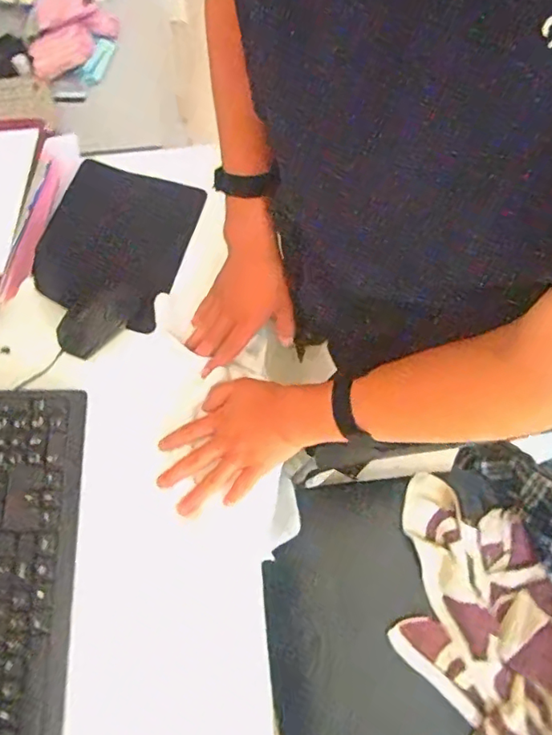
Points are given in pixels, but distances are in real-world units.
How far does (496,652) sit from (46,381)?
0.694 m

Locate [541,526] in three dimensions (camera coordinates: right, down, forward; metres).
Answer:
(0.358, 0.214, 0.766)

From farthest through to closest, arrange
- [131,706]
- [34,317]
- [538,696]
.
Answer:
[538,696]
[34,317]
[131,706]

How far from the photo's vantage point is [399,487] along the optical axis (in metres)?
0.893

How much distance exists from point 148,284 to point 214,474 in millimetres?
249

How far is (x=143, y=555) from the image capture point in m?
0.564

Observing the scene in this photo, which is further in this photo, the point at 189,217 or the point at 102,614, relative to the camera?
the point at 189,217

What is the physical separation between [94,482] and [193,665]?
0.207 m

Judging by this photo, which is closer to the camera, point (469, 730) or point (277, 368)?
point (277, 368)

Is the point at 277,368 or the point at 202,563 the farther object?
the point at 277,368

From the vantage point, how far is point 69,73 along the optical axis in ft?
3.154

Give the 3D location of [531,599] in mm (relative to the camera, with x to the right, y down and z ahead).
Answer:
(353, 323, 791)

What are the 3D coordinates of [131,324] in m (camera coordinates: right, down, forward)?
(-0.174, -0.053, 0.630)

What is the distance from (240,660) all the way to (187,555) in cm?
11.1

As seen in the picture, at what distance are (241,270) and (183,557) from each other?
30.8 centimetres

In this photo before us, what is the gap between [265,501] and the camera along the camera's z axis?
59.4 cm

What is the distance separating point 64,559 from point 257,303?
12.90 inches

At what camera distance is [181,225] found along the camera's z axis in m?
0.662

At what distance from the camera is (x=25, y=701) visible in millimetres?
495

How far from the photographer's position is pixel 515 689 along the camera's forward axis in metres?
0.762

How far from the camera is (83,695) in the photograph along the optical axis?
512 millimetres

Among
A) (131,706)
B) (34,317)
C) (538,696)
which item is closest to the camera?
(131,706)

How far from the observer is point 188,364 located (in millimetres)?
640
